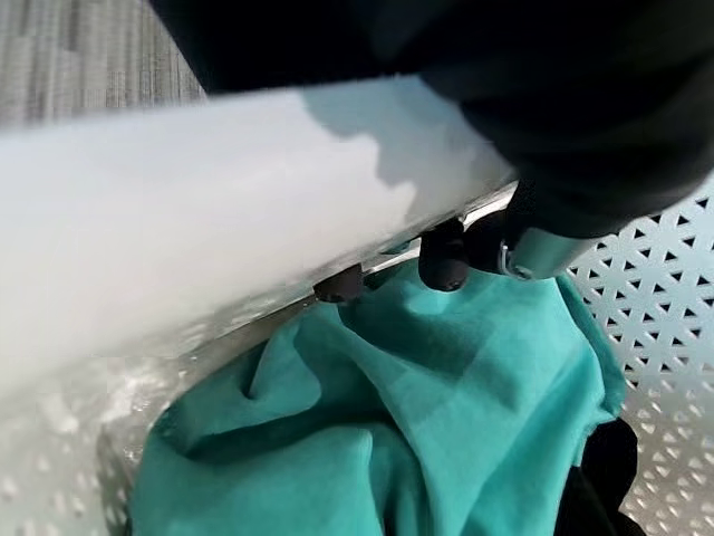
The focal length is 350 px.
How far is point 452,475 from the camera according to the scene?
108 mm

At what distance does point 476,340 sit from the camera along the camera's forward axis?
13.2cm

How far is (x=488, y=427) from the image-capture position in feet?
0.39

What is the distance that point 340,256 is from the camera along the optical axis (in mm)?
73

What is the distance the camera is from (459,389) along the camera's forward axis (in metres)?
0.12

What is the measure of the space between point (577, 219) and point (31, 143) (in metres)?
0.09

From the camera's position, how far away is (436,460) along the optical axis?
10.8 cm

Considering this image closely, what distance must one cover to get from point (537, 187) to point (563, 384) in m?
0.10

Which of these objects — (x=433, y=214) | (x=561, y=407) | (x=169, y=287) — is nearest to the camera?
(x=169, y=287)

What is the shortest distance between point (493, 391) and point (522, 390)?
0.039 ft

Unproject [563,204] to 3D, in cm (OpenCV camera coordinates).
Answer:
(4.0, -1.7, 7.1)

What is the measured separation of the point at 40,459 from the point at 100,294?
155 mm

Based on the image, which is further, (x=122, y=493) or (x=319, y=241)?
(x=122, y=493)

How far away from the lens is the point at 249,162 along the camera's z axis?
49 mm

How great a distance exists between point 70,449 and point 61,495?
18mm

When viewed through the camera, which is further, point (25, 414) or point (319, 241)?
point (25, 414)

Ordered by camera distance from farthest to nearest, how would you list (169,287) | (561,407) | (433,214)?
(561,407) > (433,214) > (169,287)

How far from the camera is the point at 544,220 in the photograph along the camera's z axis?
0.08 metres

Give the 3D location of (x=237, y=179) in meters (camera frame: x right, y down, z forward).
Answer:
(-0.018, -0.015, 0.048)

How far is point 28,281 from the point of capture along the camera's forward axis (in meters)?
0.04

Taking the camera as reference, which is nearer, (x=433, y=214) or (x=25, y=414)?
(x=433, y=214)

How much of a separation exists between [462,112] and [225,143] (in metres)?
0.04

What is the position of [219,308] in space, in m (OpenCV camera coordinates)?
(-0.026, 0.004, 0.062)
